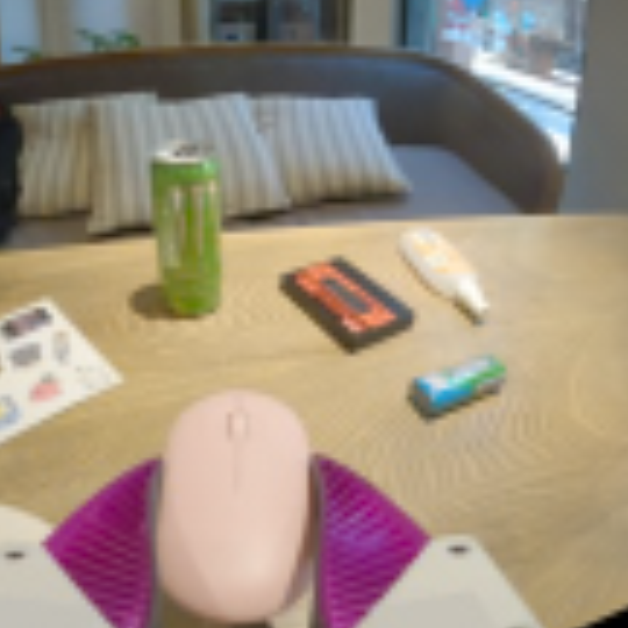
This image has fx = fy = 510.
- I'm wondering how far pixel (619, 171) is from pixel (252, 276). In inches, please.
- 45.9 in.
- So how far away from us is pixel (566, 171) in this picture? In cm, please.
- 134.8 cm.
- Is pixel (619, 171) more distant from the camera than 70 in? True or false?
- False.
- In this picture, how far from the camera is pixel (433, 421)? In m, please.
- 0.380 m.
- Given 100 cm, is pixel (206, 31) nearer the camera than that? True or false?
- False.
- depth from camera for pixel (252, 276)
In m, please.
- 0.524 m.
